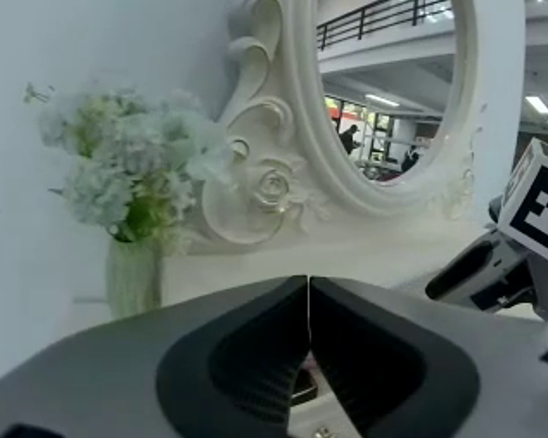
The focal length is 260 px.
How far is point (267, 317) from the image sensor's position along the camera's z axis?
3.34 inches

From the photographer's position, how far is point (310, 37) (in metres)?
0.26

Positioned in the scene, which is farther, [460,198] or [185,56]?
[460,198]

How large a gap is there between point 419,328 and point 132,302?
28.7 centimetres

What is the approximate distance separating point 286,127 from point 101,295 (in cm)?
33.6

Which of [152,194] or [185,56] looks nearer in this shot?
[152,194]

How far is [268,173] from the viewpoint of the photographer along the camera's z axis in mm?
310

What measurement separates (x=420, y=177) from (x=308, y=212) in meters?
0.28

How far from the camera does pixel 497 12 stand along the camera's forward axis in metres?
0.45

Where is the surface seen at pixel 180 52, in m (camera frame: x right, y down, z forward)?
(-0.121, -0.195, 0.271)

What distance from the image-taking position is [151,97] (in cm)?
28.1

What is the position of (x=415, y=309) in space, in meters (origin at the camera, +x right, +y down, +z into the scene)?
(0.043, 0.030, 0.077)

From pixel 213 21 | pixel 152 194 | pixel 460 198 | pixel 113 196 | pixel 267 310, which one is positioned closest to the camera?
pixel 267 310

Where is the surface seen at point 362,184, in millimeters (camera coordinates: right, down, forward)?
(134, -50, 383)

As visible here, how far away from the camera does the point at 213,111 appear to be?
12.29 inches

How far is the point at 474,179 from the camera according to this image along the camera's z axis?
58.2cm

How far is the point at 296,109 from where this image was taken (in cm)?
29.7

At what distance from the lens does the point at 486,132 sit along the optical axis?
560mm

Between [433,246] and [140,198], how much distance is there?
0.48 m

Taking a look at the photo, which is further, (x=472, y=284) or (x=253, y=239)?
(x=253, y=239)

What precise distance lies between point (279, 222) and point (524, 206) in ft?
0.89

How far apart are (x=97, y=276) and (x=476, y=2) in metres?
0.89

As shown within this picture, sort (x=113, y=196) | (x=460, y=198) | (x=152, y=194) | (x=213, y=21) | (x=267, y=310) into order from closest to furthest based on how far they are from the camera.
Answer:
(x=267, y=310)
(x=113, y=196)
(x=152, y=194)
(x=213, y=21)
(x=460, y=198)
